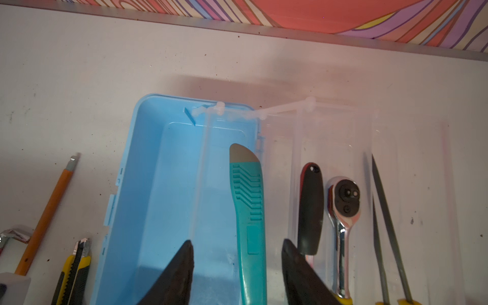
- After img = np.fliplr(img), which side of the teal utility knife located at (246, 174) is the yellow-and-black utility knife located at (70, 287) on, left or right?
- right
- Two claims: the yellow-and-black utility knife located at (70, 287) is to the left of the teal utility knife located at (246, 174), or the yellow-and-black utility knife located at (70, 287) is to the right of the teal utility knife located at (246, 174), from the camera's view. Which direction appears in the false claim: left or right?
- right
